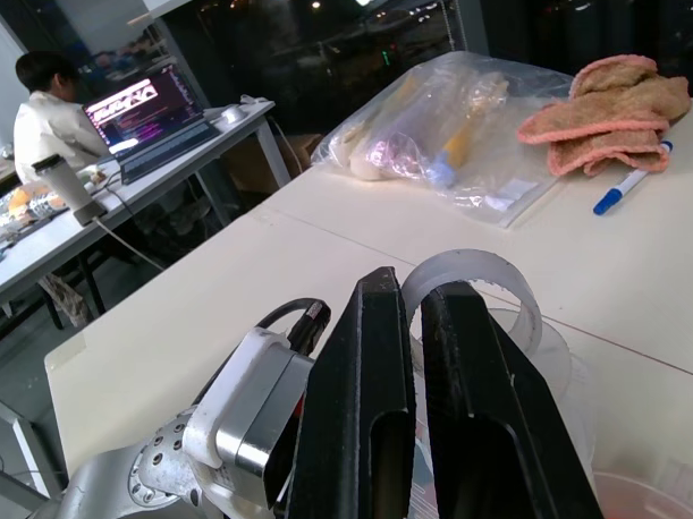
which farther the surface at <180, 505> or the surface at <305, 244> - The surface at <305, 244>
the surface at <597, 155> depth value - 45.3 cm
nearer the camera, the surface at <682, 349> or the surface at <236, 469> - The surface at <236, 469>
